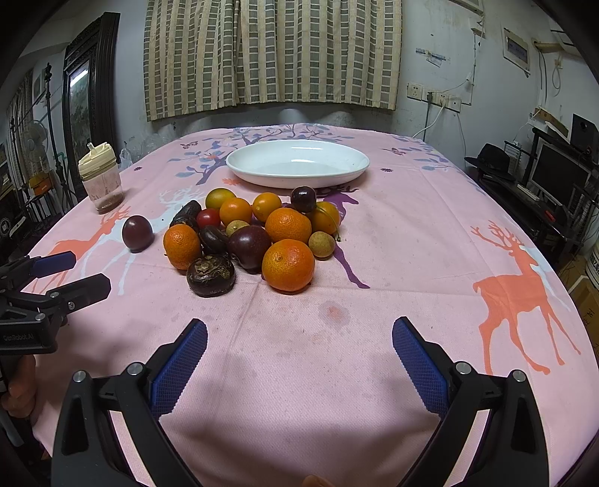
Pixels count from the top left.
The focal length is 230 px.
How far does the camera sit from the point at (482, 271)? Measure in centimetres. 19.9 centimetres, roughly.
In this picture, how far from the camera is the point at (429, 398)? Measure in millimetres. Its depth is about 64 millimetres.
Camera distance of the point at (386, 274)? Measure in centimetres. It's about 20.3 centimetres away.
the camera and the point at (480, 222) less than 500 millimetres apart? yes
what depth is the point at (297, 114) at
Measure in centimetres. The depth is 106.9 centimetres.
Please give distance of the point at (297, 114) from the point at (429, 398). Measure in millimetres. Roughly 1288 millimetres in a straight line.
